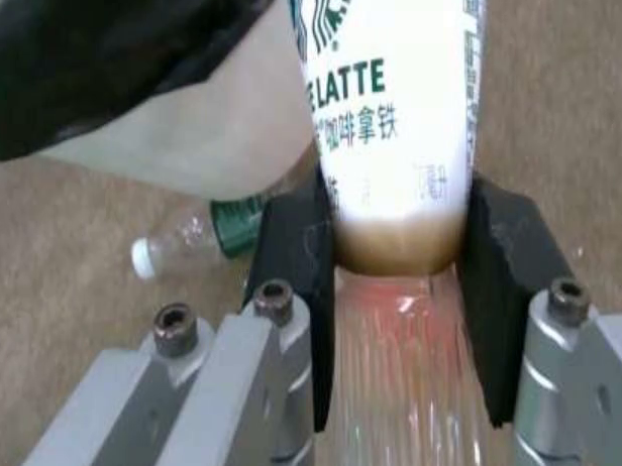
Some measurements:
Could you check if the spot at (x=613, y=271) is closer to the camera than 26 cm?
Answer:
no
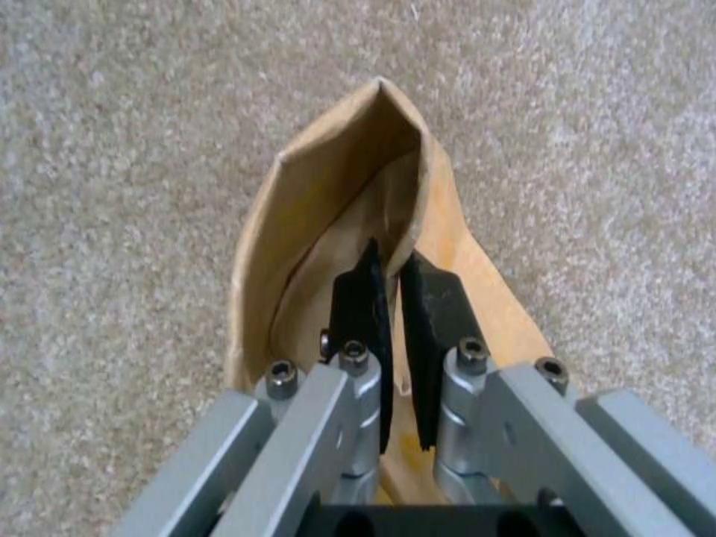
Could you check if the paper bag at pixel (x=335, y=186) is closer to the camera than 9.4 cm?
Answer:
no
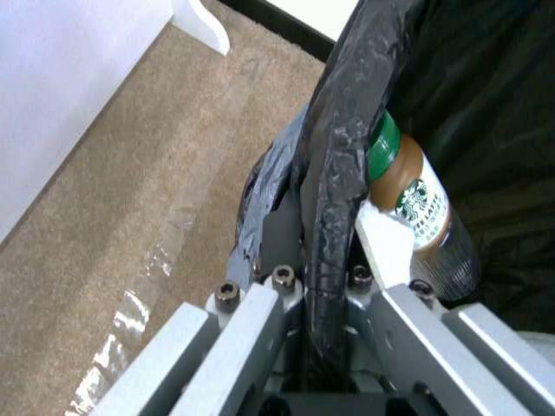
Could you check if the spot at (x=172, y=50) is closer to the camera than 80 cm?
Answer:
yes
